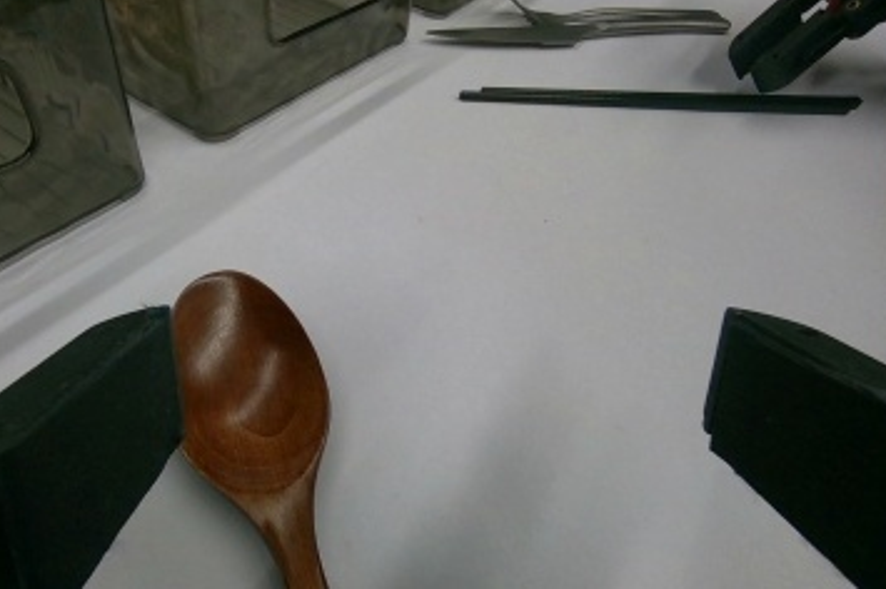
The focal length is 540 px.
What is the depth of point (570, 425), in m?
0.164
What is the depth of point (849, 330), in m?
0.204
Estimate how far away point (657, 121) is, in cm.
28.8
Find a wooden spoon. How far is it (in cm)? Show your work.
Position in the image: (253, 403)
Opposite edges: (242, 274), (267, 547)
Span in the image = √((267 - 242)² + (547 - 274)²) = 274 px
True span ≈ 7.5 cm
Distance from the camera = focal length · true span / span in the image = 540 · 7.5 / 274 = 14.8 cm
